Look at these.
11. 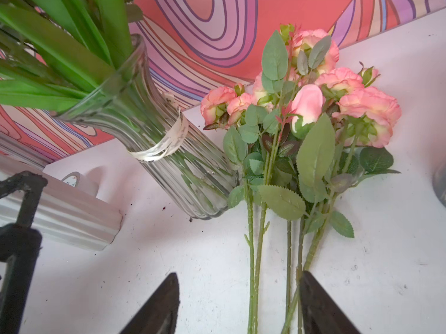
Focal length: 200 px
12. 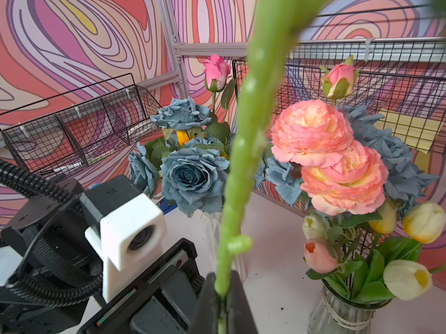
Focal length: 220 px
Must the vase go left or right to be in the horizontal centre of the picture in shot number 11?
Right

